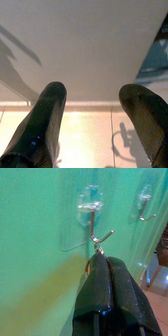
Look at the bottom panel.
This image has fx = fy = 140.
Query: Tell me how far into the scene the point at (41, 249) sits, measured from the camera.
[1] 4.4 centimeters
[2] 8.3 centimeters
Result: [2] 8.3 centimeters
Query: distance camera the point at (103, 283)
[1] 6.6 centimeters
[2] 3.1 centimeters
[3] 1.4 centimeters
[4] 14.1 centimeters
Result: [1] 6.6 centimeters
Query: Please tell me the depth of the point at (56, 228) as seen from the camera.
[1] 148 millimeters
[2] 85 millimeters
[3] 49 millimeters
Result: [2] 85 millimeters
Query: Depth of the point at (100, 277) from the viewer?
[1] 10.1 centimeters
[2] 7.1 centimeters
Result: [2] 7.1 centimeters
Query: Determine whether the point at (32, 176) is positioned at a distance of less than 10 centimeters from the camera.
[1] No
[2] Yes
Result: [2] Yes
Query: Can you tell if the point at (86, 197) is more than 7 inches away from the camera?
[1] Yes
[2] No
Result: [2] No
